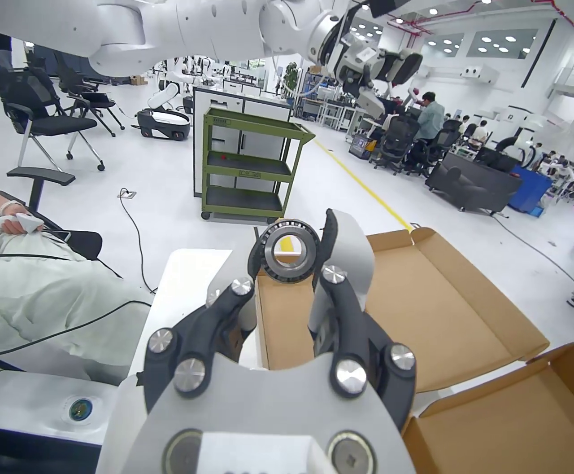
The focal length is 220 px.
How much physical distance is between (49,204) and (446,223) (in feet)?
11.57

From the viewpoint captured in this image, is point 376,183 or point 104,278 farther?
point 376,183

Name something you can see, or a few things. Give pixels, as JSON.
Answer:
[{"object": "steel bearing ring", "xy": [291, 256]}]

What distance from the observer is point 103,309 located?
18.57 inches

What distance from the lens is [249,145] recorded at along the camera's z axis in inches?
64.97

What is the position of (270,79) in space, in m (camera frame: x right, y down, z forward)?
(-0.218, -3.310, 4.744)

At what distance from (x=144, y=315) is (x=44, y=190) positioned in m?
1.81

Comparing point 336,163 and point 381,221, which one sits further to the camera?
point 336,163

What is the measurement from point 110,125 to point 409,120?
4.14m

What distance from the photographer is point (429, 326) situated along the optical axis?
38.2 cm

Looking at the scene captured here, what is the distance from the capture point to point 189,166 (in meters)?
2.32

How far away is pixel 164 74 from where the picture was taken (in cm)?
262.5

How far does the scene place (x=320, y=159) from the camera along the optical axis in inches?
125.53

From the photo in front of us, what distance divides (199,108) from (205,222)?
0.80m

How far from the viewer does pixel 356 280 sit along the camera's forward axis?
93 mm

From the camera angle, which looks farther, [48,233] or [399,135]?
[399,135]

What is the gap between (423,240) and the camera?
1.715 feet

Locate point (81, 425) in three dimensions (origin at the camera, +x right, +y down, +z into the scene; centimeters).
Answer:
(-43.1, 43.4, 40.3)
